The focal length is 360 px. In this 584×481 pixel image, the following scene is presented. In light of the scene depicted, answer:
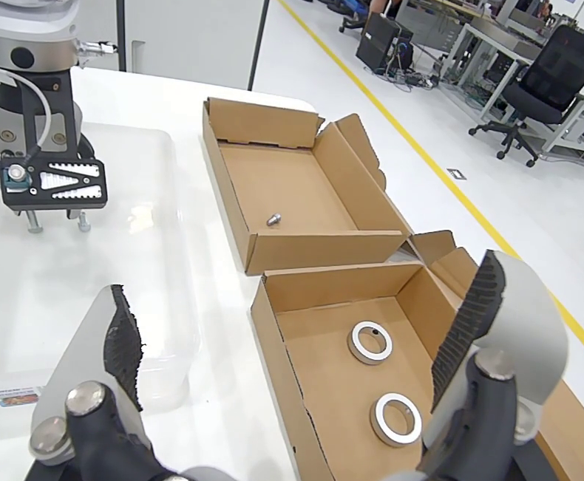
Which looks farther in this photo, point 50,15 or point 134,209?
point 134,209

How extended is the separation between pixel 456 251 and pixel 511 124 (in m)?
3.819

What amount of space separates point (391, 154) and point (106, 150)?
226.0cm

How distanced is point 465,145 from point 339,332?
3064 millimetres

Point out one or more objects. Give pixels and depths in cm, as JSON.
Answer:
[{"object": "worktop", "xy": [242, 420], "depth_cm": 31.1}]

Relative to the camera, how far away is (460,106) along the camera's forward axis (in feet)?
11.953

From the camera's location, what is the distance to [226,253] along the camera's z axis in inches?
17.78

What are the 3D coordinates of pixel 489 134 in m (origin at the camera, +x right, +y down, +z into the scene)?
(1.861, -1.028, 3.341)

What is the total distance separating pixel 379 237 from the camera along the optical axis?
0.462m

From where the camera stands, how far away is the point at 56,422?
0.074m

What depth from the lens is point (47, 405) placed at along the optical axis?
78mm

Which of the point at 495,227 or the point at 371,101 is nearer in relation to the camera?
the point at 495,227

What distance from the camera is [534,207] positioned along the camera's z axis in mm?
2512

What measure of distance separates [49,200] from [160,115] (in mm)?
432

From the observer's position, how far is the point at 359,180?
585mm

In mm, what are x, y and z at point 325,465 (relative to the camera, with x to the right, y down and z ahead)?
(21, 161, 241)

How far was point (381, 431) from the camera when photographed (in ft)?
1.061
